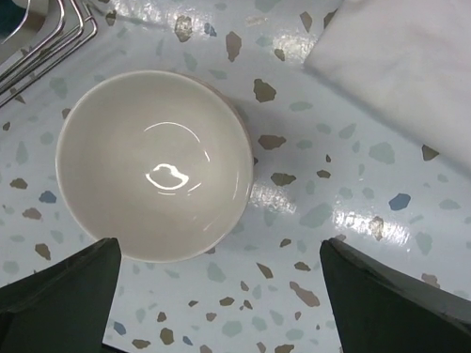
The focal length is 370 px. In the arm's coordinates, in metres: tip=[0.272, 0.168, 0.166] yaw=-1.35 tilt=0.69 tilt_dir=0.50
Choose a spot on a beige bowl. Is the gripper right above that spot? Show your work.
Beige bowl: pixel (155, 166)
Where the gripper would land: (246, 204)
Error right in the picture ≈ -0.078 m
Error up in the picture ≈ 0.015 m
Picture right, in the arm's axes = (cos(yaw), sin(yaw)) = (cos(-1.35), sin(-1.35)) = (0.219, -0.976)
Picture up, in the arm's axes = (-sin(yaw), cos(yaw)) = (0.976, 0.219)
Move = error right × picture right + error up × picture up = -0.078 × (0.219, -0.976) + 0.015 × (0.976, 0.219) = (-0.002, 0.079) m
Goal = tip + move = (0.272, 0.168) + (-0.002, 0.079) = (0.270, 0.247) m
Length of the move = √((-0.002)² + 0.079²) = 0.079 m
Lined up (within 0.02 m)? 0.079 ≥ 0.02, so no
